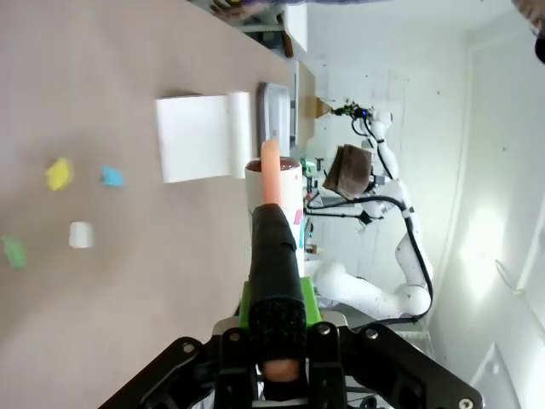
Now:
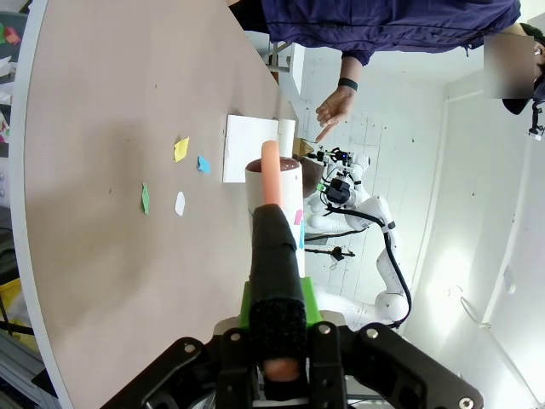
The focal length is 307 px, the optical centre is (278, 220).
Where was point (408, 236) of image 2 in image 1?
[439, 194]
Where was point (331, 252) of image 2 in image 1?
[359, 216]
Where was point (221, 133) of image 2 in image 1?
[152, 123]
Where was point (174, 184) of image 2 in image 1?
[65, 214]
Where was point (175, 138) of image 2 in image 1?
[46, 164]
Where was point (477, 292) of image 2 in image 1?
[510, 257]
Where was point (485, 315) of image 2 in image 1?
[520, 281]
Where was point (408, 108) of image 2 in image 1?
[430, 60]
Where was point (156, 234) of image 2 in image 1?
[44, 282]
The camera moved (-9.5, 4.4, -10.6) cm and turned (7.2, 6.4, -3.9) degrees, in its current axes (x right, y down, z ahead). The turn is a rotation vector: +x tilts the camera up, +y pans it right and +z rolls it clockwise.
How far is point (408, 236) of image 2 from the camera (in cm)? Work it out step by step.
In image 1: (439, 194)
Lens distortion: too large to triangulate
Depth by eye ≈ 411.0 cm
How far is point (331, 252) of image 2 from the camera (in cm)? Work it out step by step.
In image 1: (359, 216)
Lens distortion: small
Corrected for the turn = (359, 216) rotated by (-7.2, -6.4, 3.9) degrees = (322, 259)
Disparity in x = 322 - 331 = -9 px, too small to triangulate
Depth by eye ≈ 299.9 cm
